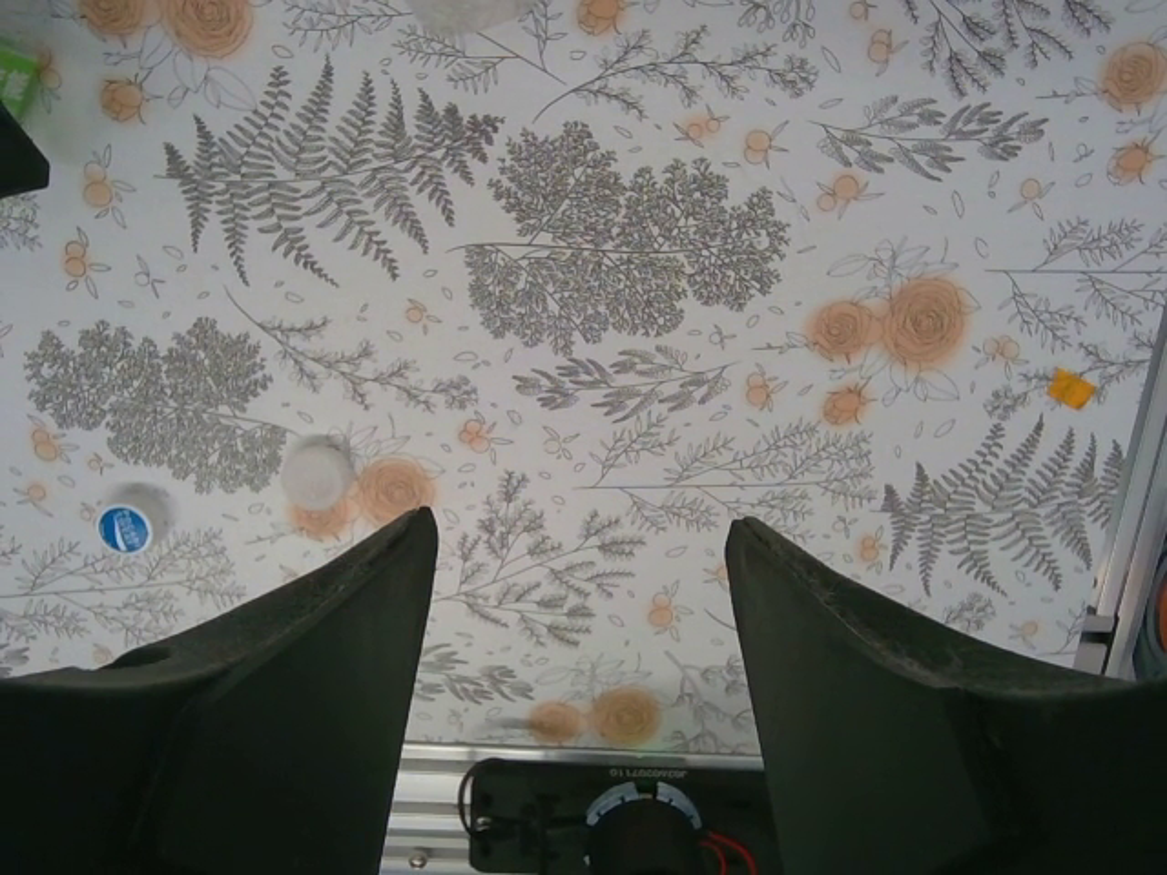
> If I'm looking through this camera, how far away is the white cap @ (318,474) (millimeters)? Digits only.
369
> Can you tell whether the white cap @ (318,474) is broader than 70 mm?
no
